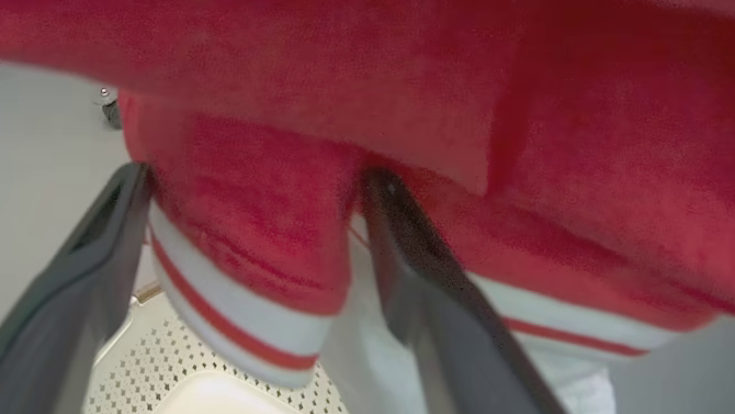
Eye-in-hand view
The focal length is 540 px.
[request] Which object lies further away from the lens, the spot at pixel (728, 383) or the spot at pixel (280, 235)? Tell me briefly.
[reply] Farther: the spot at pixel (728, 383)
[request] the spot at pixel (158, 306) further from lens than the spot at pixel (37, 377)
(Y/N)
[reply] Y
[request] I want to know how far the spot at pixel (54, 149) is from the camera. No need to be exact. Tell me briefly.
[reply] That's 77 cm.
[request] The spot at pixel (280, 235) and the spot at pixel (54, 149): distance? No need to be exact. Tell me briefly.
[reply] Best guess: 84 cm.
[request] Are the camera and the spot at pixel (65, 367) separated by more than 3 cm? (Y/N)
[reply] Y
